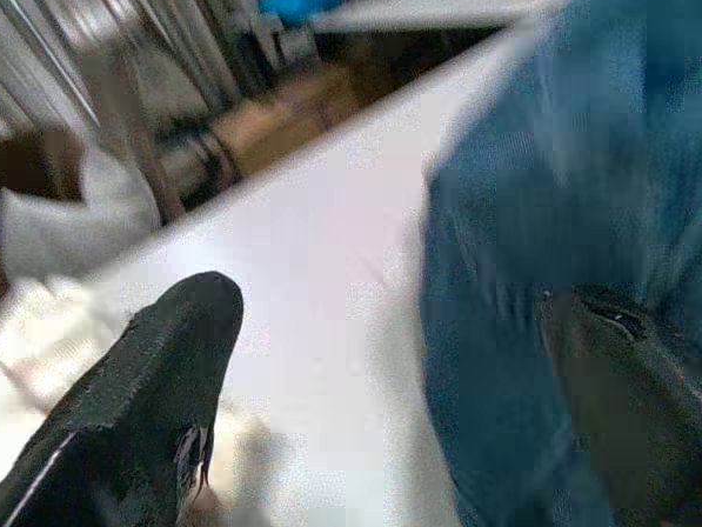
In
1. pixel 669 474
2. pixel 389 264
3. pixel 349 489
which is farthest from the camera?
pixel 389 264

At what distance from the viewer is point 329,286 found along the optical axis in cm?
35.3

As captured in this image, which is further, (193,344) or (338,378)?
(338,378)

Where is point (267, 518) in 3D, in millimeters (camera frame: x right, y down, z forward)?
(-40, 123, 231)

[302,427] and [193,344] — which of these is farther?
[302,427]

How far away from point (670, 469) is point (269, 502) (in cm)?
21.1

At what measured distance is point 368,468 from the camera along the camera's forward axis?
23.1 centimetres

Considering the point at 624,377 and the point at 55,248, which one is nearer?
the point at 624,377

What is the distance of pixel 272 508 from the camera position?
23.4cm

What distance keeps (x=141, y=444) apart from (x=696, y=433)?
0.232 feet

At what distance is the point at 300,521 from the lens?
22.3cm

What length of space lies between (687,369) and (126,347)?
0.078 meters

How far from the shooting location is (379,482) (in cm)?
22.4

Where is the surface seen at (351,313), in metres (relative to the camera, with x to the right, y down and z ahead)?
(0.000, 0.034, 0.322)

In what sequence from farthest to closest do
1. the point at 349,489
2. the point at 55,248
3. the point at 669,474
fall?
the point at 55,248 → the point at 349,489 → the point at 669,474

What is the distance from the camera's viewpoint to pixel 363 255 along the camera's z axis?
367 mm

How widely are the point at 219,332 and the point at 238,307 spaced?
1.3cm

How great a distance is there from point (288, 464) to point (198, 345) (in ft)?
0.637

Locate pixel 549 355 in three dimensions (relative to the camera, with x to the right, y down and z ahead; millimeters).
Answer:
(41, 19, 98)

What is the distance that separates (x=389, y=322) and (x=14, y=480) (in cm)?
25.6

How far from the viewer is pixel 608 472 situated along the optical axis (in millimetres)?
79

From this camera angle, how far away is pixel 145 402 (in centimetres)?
6.2

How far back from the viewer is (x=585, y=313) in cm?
8.3
